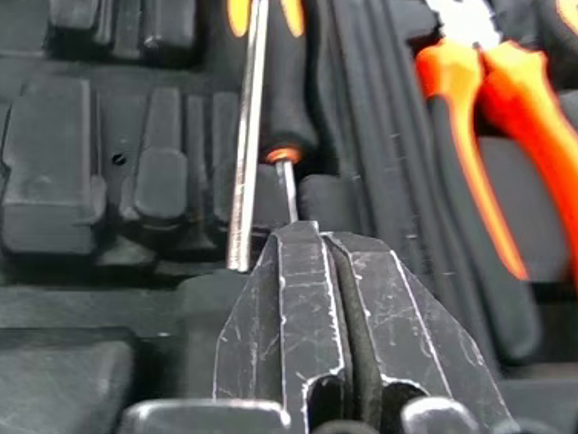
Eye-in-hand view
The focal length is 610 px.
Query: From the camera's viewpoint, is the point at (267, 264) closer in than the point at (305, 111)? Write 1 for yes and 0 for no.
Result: 1
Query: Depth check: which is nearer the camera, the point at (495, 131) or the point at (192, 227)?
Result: point at (192, 227)
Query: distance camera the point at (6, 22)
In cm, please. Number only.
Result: 18.4
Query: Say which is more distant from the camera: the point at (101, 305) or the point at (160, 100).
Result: point at (160, 100)
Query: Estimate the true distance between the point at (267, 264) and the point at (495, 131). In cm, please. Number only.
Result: 12.9
